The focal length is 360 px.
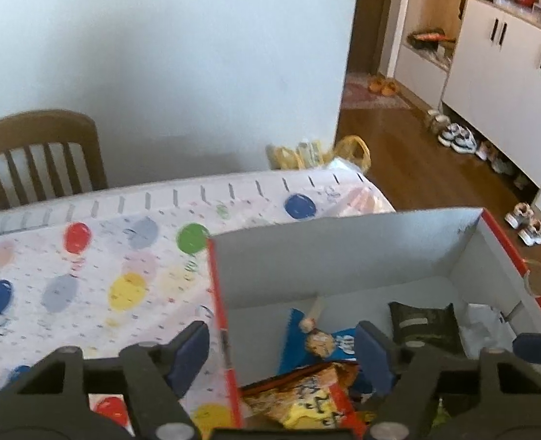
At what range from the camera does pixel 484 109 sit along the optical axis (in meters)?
1.830

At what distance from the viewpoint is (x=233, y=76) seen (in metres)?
1.049

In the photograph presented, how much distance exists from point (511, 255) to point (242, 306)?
10.52 inches

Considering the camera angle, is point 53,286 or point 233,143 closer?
point 53,286

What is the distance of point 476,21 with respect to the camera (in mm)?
1680

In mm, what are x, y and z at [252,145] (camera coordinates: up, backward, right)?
(257, -1243, -62)

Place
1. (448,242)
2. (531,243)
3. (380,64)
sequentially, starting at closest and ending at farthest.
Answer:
(448,242) < (531,243) < (380,64)

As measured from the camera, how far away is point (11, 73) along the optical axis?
2.649 feet

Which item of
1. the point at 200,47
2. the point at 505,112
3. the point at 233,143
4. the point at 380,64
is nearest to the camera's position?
the point at 200,47

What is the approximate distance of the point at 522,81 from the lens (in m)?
1.493

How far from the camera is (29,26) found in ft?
2.431

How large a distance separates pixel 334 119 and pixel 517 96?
1.186m

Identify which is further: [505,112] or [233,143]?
[505,112]

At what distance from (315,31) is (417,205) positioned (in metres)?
1.010

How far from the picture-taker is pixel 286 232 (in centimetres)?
29.9

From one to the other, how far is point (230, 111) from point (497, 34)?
1.630 m

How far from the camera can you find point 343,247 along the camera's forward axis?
12.76 inches

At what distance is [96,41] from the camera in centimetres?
84.9

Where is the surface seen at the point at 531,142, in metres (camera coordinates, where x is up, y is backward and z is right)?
(0.437, -1.522, 1.365)

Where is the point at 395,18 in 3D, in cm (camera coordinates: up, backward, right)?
(157.1, -238.3, 94.0)

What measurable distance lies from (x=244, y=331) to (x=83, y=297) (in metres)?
0.183

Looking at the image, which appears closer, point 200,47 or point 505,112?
point 200,47

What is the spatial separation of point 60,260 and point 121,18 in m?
0.764
